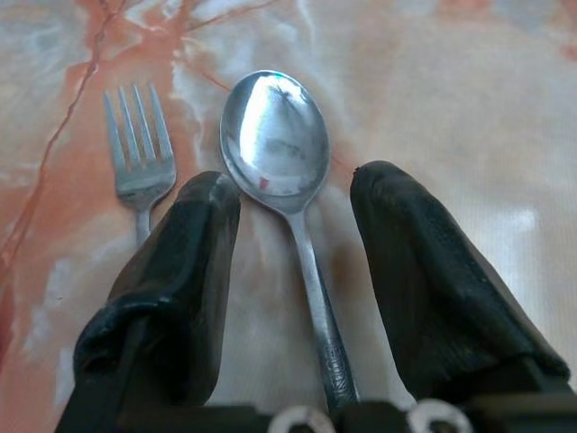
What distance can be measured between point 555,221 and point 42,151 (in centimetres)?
20.1

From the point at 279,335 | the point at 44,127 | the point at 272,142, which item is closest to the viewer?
the point at 279,335

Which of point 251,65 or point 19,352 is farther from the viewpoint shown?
point 251,65

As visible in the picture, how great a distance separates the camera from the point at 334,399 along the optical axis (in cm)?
8.9

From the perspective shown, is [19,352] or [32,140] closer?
[19,352]

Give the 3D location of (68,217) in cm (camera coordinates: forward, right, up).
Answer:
(13.6, -8.2, -0.2)

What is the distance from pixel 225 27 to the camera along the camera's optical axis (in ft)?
0.633

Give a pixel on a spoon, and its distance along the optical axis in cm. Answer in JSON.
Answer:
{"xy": [275, 135], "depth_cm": 13.2}

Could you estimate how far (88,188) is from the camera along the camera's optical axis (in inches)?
5.59

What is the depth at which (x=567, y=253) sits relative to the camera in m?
0.119

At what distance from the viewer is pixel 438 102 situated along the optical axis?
157 mm

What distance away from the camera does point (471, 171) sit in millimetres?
137

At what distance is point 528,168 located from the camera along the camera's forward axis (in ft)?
0.452

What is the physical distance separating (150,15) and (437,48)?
15.7cm

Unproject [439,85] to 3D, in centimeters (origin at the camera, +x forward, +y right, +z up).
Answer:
(16.2, 6.9, 5.7)

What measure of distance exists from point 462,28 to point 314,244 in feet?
0.488

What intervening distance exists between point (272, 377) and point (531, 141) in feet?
0.440

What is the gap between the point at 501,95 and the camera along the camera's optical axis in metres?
0.159
